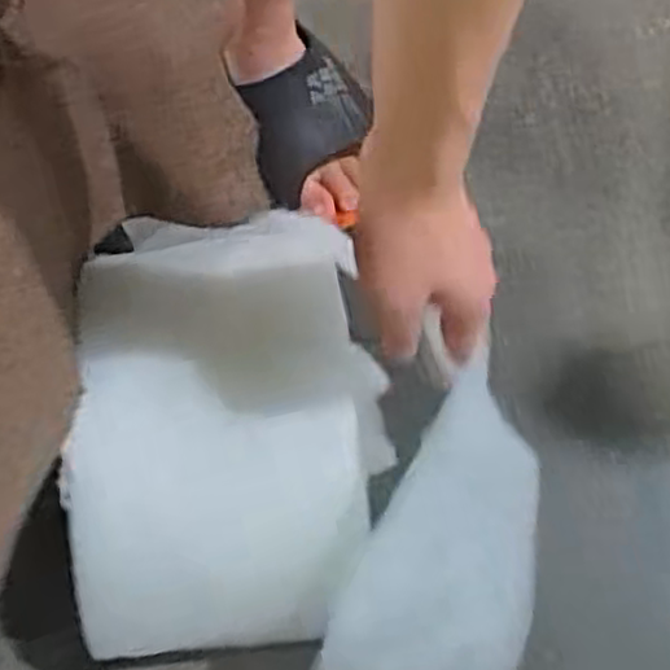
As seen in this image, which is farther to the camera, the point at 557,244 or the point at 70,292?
the point at 557,244

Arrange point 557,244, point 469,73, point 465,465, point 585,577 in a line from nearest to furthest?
1. point 469,73
2. point 465,465
3. point 585,577
4. point 557,244

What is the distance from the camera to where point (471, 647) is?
0.59m

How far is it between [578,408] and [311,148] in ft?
0.94

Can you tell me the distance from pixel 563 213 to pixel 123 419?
406 mm

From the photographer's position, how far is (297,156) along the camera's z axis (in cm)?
70.9

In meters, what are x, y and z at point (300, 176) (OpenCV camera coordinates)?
(-0.028, -0.127, 0.709)

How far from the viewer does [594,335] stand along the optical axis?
703 mm

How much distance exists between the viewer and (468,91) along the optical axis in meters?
0.34

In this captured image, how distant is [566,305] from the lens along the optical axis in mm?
715

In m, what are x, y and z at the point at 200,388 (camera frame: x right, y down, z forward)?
(-0.083, 0.032, 0.550)

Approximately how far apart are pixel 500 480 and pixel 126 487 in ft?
0.76

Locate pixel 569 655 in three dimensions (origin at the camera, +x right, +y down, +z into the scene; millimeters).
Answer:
(154, 210, 632)

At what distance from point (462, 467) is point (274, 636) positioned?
14.9 cm

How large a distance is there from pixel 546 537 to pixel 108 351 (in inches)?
13.12

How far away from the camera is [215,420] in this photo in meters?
0.55

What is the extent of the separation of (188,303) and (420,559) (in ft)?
0.67

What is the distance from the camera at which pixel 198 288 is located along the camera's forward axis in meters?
0.56

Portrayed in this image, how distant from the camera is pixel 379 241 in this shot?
16.28 inches

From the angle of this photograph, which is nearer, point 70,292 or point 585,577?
point 70,292

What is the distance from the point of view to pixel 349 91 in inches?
28.46

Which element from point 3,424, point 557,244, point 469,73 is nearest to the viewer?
point 469,73

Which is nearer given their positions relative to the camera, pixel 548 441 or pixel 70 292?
pixel 70 292
